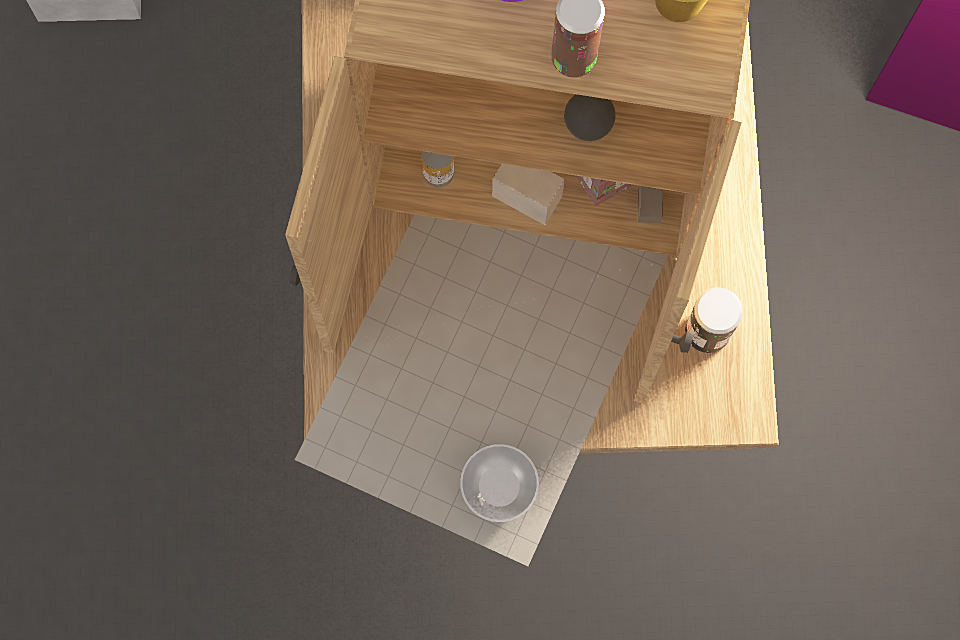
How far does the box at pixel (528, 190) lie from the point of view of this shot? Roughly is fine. Around 2.6 m
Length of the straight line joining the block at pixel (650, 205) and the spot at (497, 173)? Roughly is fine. Around 0.2 m
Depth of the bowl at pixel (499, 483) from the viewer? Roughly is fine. Around 2.6 m
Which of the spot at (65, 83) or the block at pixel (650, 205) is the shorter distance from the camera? The block at pixel (650, 205)
